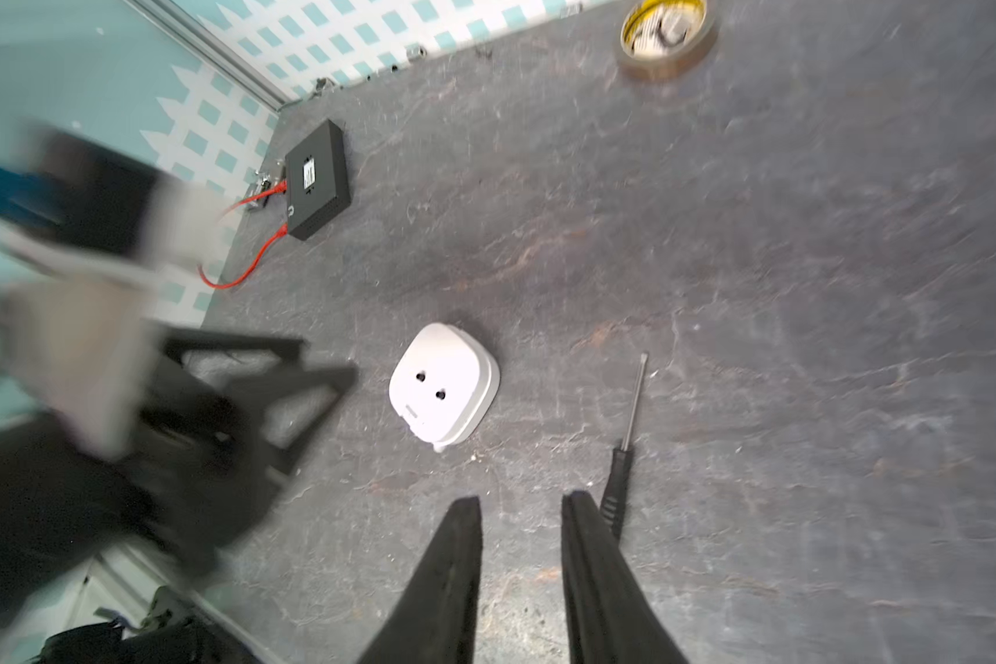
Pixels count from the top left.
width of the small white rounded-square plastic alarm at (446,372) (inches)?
Somewhere near 3.8 in.
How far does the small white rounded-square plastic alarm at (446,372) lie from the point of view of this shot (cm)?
Depth: 35.4 cm.
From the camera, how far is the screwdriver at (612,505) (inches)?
The camera is 11.5 in from the screwdriver at (612,505).
